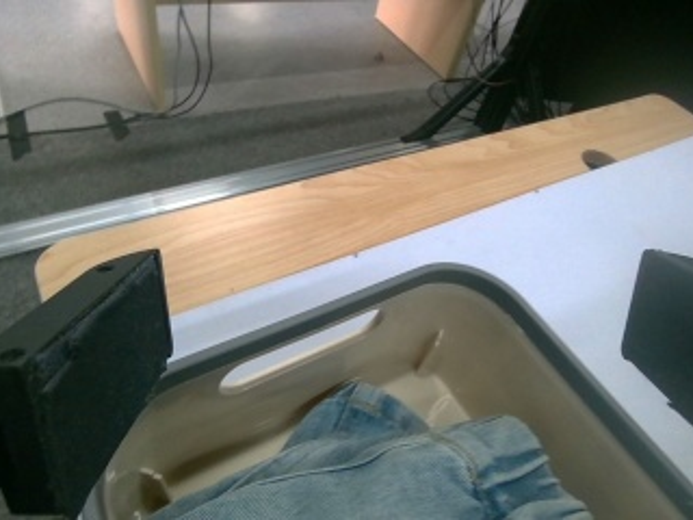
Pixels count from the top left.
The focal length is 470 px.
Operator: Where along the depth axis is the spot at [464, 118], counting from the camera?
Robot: 177 cm
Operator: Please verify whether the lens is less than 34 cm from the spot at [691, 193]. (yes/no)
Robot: no
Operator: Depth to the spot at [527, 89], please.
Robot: 157 cm
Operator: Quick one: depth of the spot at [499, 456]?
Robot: 20 cm
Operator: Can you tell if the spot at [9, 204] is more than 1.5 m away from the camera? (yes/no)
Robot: no
